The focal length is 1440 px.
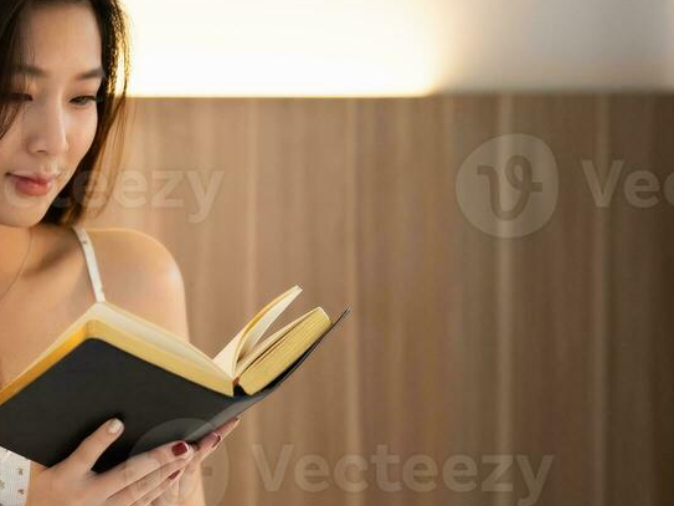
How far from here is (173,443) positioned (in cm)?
124

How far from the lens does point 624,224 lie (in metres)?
2.59

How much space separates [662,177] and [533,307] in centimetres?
35

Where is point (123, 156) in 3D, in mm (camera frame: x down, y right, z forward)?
(-140, -308, 2057)

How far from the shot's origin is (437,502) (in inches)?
96.1

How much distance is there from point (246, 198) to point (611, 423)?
828mm

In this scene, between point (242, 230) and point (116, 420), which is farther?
point (242, 230)

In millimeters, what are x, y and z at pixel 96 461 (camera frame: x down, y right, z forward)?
(180, -209, 1240)

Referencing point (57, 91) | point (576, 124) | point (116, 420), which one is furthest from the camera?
point (576, 124)

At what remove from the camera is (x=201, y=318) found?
2207 millimetres

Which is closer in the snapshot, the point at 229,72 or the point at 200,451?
the point at 200,451

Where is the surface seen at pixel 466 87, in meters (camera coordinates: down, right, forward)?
(-0.30, 0.23, 2.61)

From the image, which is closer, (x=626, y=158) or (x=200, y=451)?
(x=200, y=451)

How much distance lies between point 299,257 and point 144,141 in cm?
32

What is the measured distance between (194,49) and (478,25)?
0.57 m

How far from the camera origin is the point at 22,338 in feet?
5.07

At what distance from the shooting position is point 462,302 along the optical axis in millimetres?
2442

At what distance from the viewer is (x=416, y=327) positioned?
7.88ft

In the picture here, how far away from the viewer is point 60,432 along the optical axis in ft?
3.92

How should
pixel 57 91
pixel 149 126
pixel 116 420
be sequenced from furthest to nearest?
pixel 149 126, pixel 57 91, pixel 116 420

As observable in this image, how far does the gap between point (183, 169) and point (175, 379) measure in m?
1.07

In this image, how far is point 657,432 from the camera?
2648 mm

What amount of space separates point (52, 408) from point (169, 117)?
3.48ft
